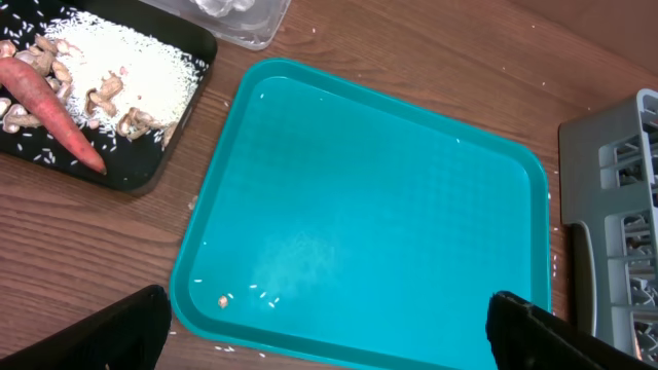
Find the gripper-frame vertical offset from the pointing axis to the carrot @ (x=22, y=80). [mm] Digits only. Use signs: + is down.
-27
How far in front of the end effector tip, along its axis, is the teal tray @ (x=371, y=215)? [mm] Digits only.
248
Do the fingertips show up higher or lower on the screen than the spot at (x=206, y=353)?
higher
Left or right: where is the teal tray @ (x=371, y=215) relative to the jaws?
right
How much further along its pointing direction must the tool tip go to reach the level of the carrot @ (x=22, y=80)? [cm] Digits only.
23.1
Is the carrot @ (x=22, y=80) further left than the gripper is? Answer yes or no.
yes
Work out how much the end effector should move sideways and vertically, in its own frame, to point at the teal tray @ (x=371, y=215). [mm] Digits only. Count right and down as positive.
[46, 120]
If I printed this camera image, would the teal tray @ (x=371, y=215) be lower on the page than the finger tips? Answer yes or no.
no
